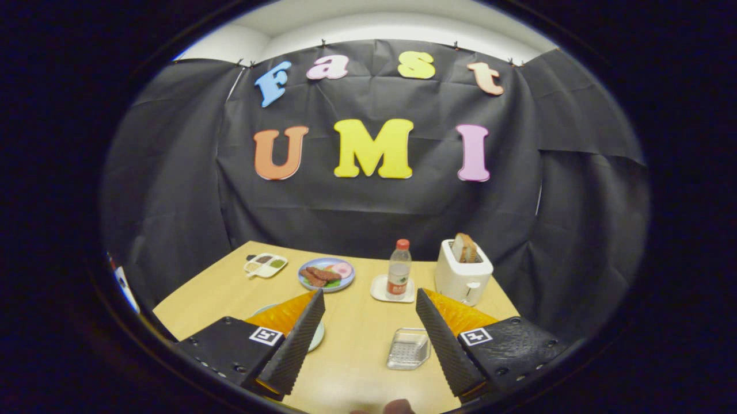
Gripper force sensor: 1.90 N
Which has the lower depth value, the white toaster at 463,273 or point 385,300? The white toaster at 463,273 is the nearer one.
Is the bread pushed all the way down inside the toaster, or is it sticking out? The bread is sticking out of the top of the toaster.
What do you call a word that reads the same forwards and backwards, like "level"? A word that reads the same in both directions is called a palindrome.
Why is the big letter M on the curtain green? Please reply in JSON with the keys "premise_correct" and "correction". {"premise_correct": false, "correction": "The big letter M is yellow, not green."}
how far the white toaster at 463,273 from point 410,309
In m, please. Close to 0.190 metres.
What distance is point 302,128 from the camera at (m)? I'd estimate 0.762 metres.
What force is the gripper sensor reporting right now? 1.90 N
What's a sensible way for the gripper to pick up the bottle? Close the jaws gently around the middle of its body and lift it straight up so it doesn't tip or get crushed.
